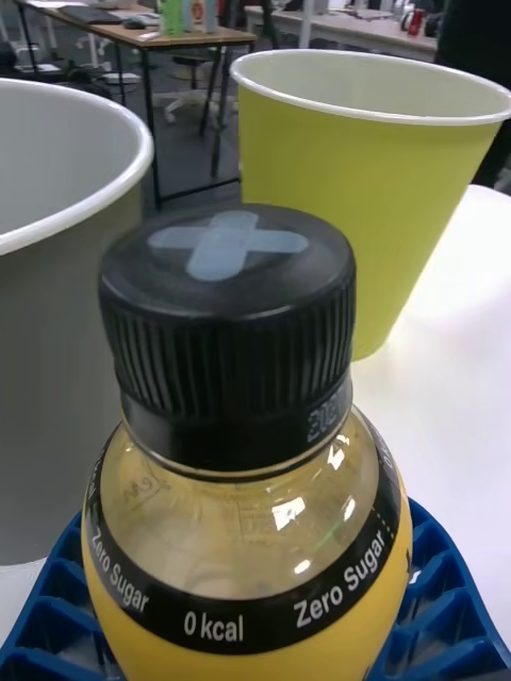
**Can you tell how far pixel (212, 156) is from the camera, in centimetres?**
Around 254.0 cm.

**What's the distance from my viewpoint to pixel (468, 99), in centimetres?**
I'd say 33.7 cm.

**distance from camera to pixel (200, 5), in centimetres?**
167.6 cm.

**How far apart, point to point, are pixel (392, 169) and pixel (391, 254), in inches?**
Around 2.8 in.

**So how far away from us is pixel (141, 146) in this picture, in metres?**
Pixel (141, 146) sits about 0.178 m away.

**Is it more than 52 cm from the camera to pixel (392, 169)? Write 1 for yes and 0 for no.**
0

